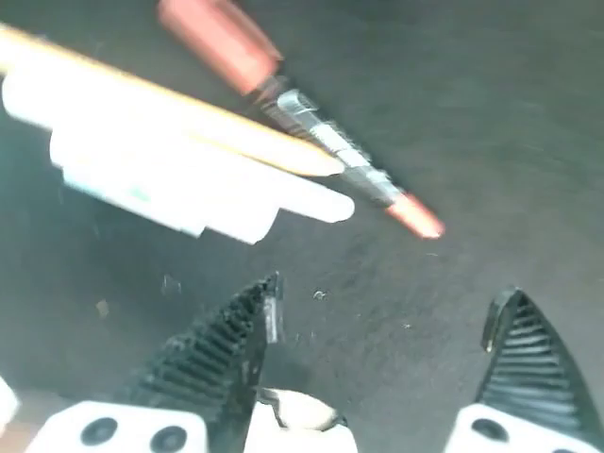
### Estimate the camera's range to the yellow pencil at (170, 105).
approx. 16.9 centimeters

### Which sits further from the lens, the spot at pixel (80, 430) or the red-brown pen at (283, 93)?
the red-brown pen at (283, 93)

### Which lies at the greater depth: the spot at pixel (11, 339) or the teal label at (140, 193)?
the spot at pixel (11, 339)

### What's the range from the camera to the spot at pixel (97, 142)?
approx. 17.8 centimeters

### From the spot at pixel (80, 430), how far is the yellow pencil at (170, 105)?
approx. 12.9 centimeters

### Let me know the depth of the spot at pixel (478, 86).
approx. 16.9 centimeters

